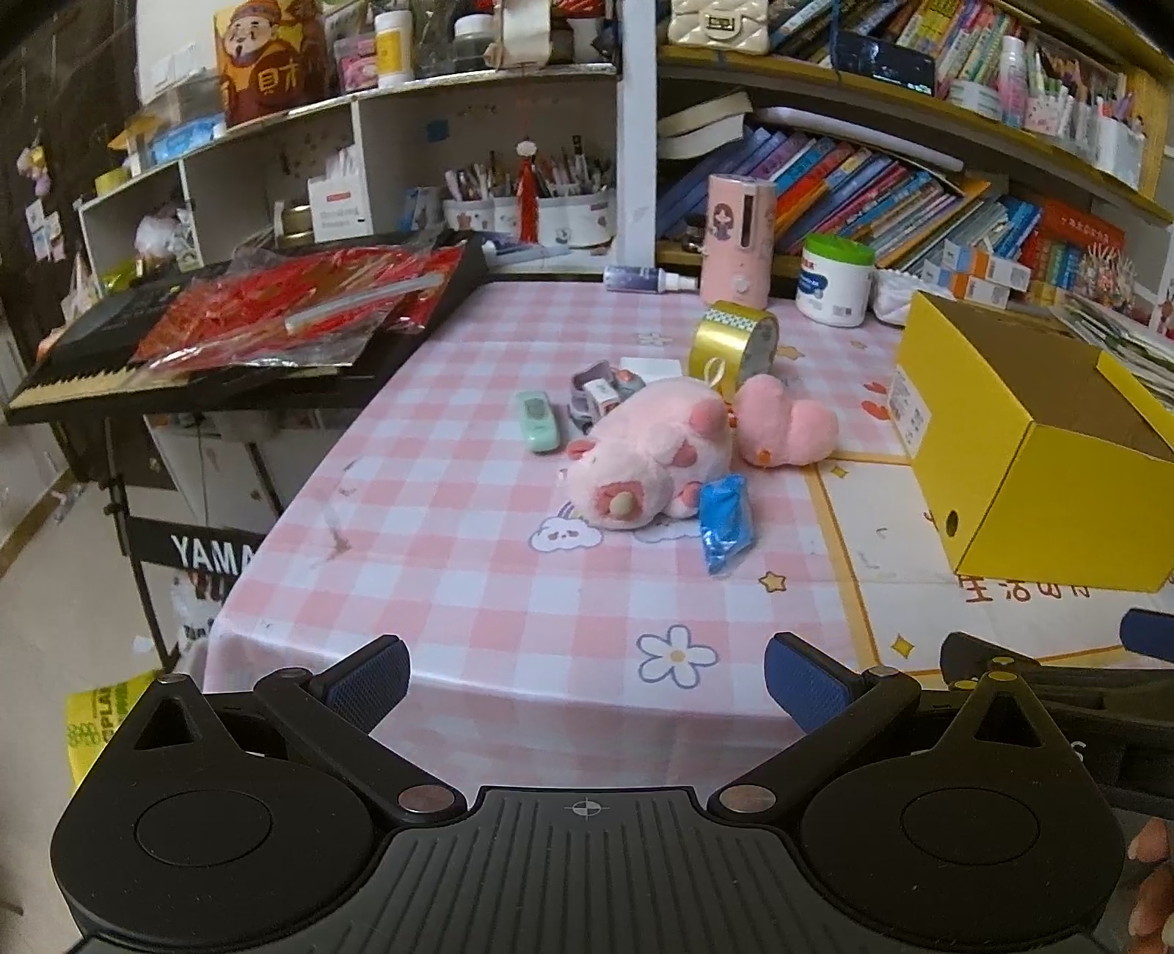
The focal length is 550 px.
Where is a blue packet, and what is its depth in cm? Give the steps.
Pixel: (725, 529)
Endpoints: (718, 480), (731, 560)
Apparent size = sqrt((731 - 718)^2 + (560 - 480)^2) = 81 px
Actual size ≈ 4.6 cm
Distance = focal length * actual size / apparent size = 550 * 4.6 / 81 = 31.2 cm
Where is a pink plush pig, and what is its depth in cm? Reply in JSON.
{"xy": [650, 459], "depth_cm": 30.5}
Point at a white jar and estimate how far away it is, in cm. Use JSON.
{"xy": [837, 279], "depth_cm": 56.1}
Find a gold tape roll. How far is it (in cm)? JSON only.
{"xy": [734, 342], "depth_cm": 39.3}
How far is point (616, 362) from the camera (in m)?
0.509
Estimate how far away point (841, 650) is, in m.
0.263
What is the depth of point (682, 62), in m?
0.524
